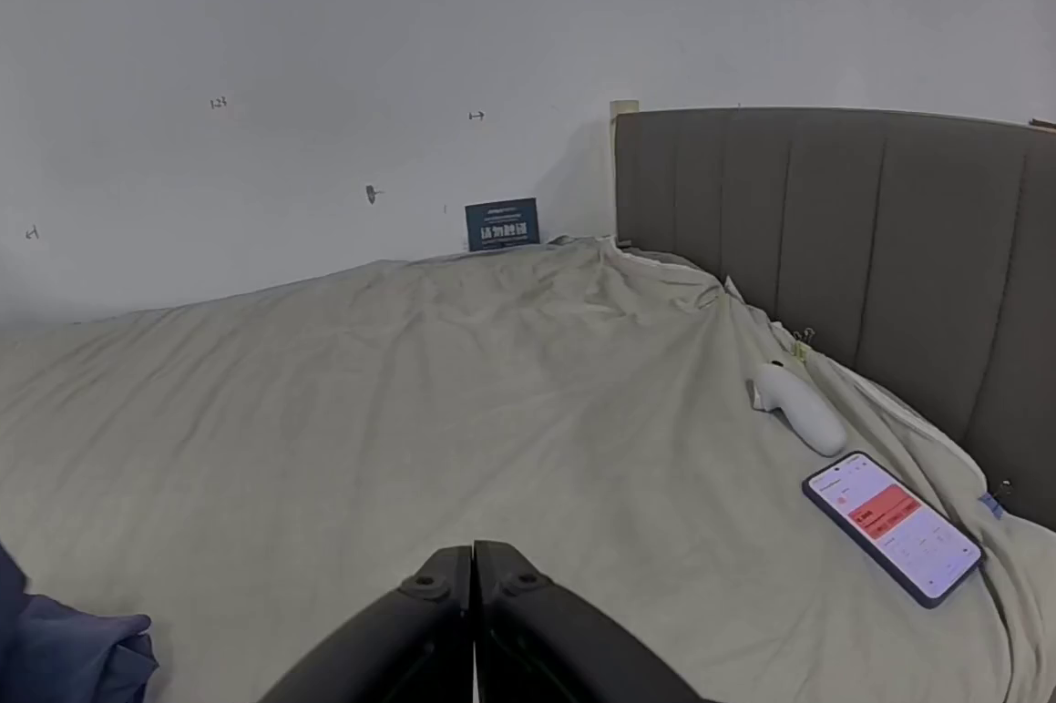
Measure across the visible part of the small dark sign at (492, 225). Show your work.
Physical size ≈ 17.5 cm
Edge pixels: (467, 228), (537, 221)
Apparent size = √((537 - 467)² + (228 - 221)²) = 70 px
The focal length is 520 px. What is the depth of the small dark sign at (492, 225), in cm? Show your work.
Distance = focal length · physical size / apparent size = 520 · 17.5 / 70 = 130.0 cm
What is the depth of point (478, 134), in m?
1.180
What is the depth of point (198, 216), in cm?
113.5
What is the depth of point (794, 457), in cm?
41.2
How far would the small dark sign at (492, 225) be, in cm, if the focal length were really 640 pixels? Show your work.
Distance = focal length · physical size / apparent size = 640 · 17.5 / 70 = 160.0 cm
